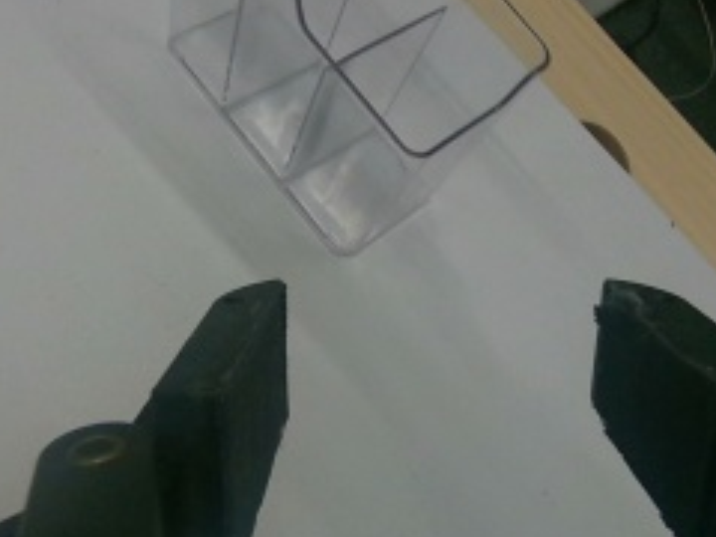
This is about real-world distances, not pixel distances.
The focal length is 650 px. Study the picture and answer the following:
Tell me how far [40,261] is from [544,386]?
0.210 m

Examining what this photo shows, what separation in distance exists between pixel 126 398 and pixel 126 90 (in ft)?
0.422

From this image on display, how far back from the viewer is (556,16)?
1.296 ft

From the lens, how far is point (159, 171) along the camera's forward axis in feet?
0.878

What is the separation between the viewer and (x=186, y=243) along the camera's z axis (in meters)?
0.260

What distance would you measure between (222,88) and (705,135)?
4.257 feet

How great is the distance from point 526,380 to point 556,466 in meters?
0.039

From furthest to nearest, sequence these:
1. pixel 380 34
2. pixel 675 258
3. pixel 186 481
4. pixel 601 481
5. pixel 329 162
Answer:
1. pixel 675 258
2. pixel 380 34
3. pixel 601 481
4. pixel 329 162
5. pixel 186 481

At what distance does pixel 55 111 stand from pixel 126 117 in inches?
1.05

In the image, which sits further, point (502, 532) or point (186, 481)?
point (502, 532)

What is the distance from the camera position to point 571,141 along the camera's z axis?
1.106ft

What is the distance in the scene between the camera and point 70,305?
239 mm

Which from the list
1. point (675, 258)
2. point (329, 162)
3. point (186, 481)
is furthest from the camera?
point (675, 258)

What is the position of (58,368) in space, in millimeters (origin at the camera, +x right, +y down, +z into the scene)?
(-105, 35, 230)

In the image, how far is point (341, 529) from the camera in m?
0.237

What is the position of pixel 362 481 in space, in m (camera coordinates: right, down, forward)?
(0.002, 0.082, 0.246)

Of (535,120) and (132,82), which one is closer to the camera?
(132,82)

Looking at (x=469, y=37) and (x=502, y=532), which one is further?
(x=469, y=37)

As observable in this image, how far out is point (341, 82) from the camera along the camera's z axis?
20.7 centimetres

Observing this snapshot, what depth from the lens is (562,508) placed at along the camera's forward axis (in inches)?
10.41

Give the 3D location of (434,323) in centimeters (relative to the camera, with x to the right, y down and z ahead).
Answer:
(3.3, 2.4, 27.8)

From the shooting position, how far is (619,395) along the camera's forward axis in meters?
0.092

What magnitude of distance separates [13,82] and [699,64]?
57.36 inches
